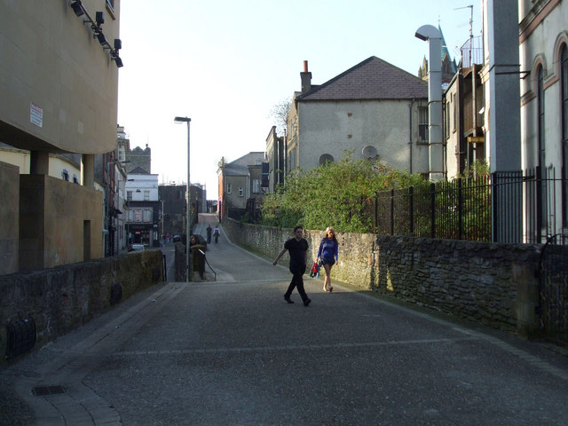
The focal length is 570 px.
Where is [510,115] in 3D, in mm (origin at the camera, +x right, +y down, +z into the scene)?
(5118, -2193, 12969)

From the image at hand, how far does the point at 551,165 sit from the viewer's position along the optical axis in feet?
39.9

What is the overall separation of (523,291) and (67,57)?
340 inches

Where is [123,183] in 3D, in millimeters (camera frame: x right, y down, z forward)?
(-19603, -3638, 70312)

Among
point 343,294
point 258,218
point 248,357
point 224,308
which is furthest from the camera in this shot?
point 258,218

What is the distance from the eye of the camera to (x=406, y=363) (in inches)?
255

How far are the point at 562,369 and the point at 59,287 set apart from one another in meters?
6.48

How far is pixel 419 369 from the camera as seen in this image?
20.3 ft

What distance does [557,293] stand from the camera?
7.33 meters

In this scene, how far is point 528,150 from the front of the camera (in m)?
13.7

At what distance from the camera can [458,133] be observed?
23.4 m

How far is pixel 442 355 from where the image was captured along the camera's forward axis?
6.86 metres

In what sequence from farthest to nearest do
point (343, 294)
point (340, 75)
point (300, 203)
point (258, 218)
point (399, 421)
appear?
point (258, 218), point (340, 75), point (300, 203), point (343, 294), point (399, 421)

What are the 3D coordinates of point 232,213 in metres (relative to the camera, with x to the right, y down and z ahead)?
(-6.83, 0.06, 75.56)

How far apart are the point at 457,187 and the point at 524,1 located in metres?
5.87

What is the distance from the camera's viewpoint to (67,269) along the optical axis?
8.66 metres

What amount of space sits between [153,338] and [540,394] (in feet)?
16.9

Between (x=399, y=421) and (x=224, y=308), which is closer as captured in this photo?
(x=399, y=421)

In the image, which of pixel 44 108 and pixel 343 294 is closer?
pixel 44 108

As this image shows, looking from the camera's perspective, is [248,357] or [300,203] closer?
[248,357]

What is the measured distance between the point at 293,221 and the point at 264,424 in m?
27.1

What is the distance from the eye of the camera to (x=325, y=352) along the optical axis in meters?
7.07

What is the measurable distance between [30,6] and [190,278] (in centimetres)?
1928
